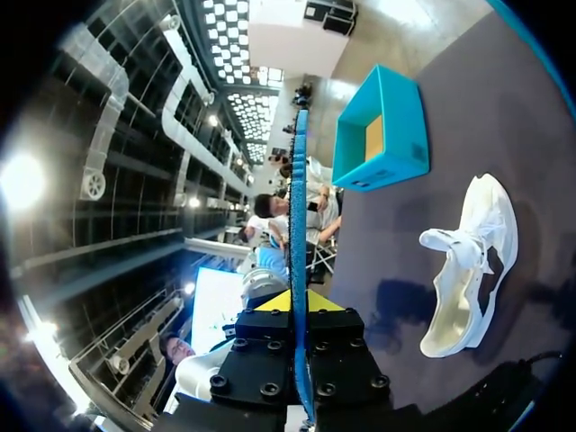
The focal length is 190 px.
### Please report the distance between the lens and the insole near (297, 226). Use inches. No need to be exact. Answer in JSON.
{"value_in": 4}

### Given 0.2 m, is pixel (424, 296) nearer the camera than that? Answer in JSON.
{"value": false}

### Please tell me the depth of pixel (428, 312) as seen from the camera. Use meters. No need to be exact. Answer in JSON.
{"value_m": 0.31}

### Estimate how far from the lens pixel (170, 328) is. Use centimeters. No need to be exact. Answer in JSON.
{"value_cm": 480}

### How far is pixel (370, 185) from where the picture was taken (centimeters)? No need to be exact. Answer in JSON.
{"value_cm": 60}

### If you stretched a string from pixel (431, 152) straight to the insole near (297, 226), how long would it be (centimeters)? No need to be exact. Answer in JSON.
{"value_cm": 45}

